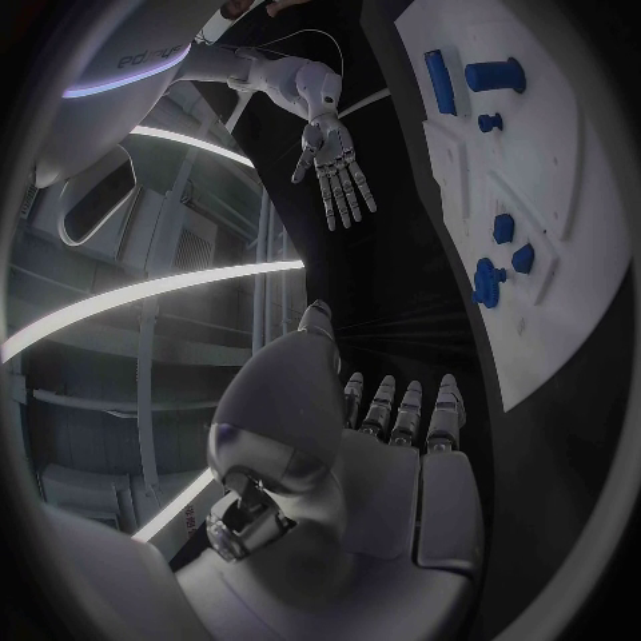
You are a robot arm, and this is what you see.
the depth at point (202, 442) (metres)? 1.9m
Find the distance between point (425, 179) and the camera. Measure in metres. 0.4m
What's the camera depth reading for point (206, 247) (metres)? 2.1m
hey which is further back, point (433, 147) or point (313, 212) Point (313, 212)
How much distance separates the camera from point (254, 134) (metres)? 1.1m
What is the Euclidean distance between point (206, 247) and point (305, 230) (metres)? 1.5m
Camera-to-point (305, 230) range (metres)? 1.6m
